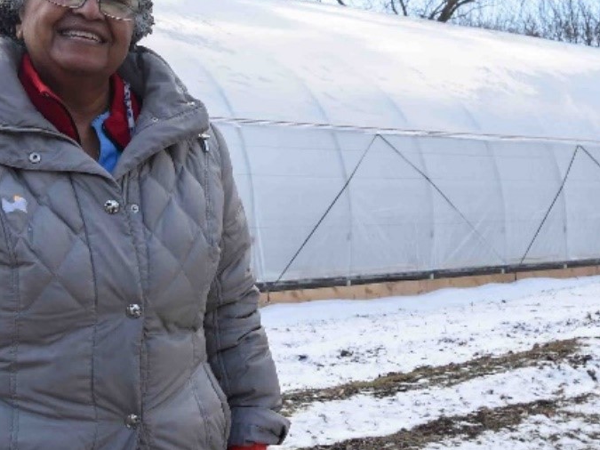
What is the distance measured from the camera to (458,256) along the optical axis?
12.6 m

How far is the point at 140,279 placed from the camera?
1930 mm

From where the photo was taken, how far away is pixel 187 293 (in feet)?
6.67

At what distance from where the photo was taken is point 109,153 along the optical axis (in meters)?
2.09

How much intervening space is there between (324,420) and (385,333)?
3.16 metres

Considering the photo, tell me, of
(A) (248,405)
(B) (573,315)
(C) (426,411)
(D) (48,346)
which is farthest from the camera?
(B) (573,315)

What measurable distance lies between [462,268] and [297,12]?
191 inches

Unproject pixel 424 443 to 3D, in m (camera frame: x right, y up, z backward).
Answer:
(0.73, -1.28, -5.71)

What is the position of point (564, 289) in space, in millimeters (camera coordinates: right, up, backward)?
(3432, -834, -12555)

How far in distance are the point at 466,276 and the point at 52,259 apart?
36.5 ft

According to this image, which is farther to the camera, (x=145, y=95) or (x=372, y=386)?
(x=372, y=386)

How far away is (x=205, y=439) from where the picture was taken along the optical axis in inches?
81.0

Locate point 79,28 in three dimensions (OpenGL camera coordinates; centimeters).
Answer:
(-46, 41, -204)

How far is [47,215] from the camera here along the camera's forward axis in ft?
6.14

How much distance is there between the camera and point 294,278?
10.9m

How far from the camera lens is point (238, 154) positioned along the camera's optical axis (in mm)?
10757

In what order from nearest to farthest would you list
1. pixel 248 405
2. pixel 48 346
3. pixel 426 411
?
1. pixel 48 346
2. pixel 248 405
3. pixel 426 411

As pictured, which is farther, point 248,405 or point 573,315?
point 573,315

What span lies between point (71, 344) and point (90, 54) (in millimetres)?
614

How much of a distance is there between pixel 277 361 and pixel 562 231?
286 inches

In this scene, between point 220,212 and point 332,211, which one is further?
point 332,211

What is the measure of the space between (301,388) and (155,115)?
5158mm

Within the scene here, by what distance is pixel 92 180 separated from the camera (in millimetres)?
1925
